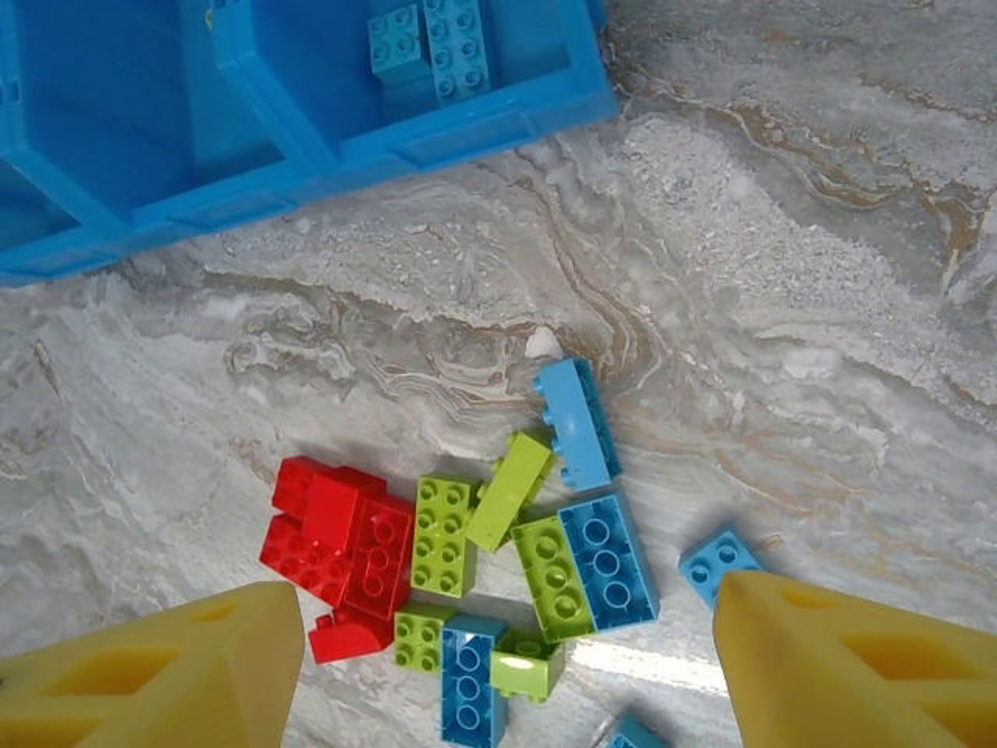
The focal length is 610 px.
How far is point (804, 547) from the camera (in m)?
0.290
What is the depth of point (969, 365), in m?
0.267
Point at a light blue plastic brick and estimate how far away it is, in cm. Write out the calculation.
Position in the image: (614, 569)
Edges: (591, 500), (631, 623)
Apparent span = √((631 − 591)² + (623 − 500)²) = 129 px
Real span ≈ 6.2 cm
Depth = focal length × real span ÷ apparent span = 610 × 6.2 ÷ 129 = 29.3 cm
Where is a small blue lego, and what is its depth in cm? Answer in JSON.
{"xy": [399, 50], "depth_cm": 33.7}
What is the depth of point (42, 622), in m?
0.479
